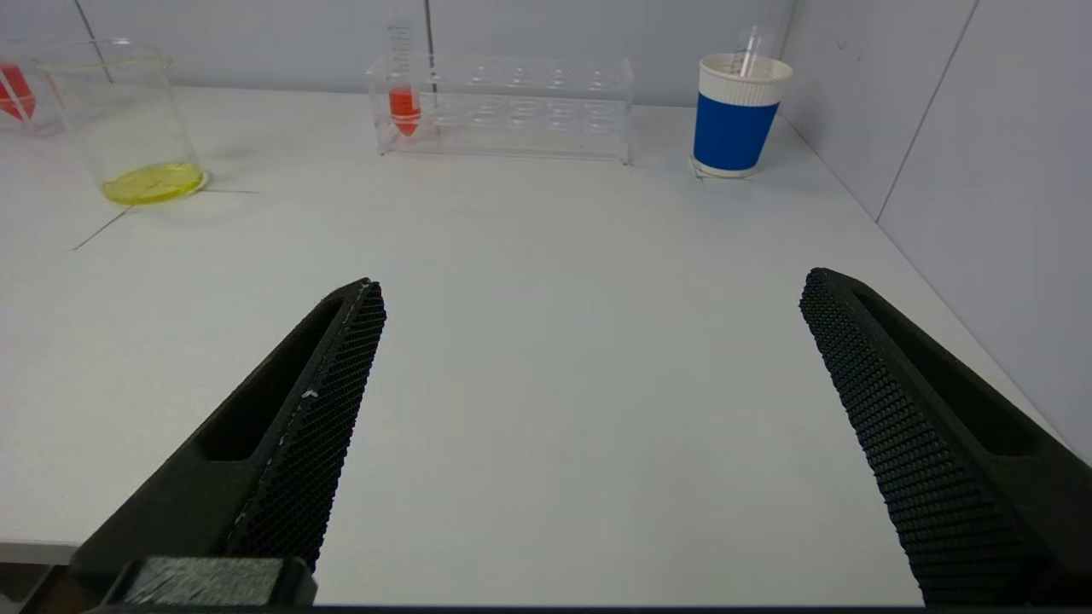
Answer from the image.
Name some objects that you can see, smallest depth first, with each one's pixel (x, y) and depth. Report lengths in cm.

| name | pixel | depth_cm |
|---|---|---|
| clear beaker | [114, 97] | 38.7 |
| blue paper cup | [735, 112] | 46.4 |
| plastic centrifuge tube | [403, 98] | 50.2 |
| clear test tube rack | [486, 106] | 52.4 |
| clear plastic tube | [744, 38] | 63.3 |

